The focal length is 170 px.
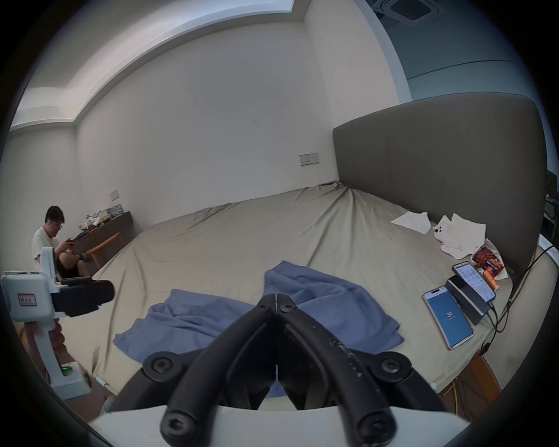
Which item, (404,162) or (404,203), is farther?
(404,203)

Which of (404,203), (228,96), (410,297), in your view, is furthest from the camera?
(228,96)

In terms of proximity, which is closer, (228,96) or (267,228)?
(267,228)

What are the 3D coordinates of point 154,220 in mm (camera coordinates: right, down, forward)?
(-1348, -41, 1448)

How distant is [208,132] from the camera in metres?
1.223

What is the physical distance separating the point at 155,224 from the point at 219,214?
92.4cm

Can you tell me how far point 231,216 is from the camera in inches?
43.31

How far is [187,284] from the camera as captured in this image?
483 millimetres

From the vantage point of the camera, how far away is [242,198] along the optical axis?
4.809 ft

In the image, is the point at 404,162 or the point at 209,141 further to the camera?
the point at 209,141

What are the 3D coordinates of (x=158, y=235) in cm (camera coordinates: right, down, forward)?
(-94.0, 9.1, 106.4)

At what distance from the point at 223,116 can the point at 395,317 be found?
163.1 centimetres

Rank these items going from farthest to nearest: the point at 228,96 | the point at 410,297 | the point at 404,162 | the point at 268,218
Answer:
the point at 228,96 → the point at 268,218 → the point at 404,162 → the point at 410,297

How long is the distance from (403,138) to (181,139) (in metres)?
1.644

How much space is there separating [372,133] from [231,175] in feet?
3.766

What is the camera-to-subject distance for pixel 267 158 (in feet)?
4.462

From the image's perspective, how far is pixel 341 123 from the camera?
114.9 cm

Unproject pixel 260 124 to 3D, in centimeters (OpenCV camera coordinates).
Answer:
(-16.7, -85.1, 124.5)

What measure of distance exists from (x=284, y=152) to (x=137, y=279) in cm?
137.3

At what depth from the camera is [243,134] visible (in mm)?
1266

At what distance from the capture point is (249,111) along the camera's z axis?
1.194 metres

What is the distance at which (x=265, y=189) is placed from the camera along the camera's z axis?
57.18 inches

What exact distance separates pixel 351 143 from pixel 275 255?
96.3cm
